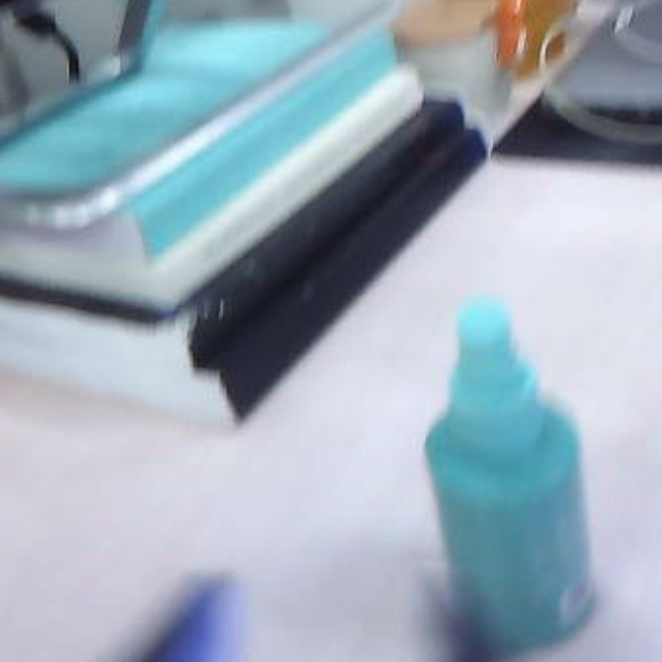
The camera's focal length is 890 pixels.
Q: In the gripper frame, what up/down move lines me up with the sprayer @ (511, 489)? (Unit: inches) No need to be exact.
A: down: 4 inches
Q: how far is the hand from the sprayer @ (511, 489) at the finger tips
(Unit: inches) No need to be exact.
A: around 6 inches
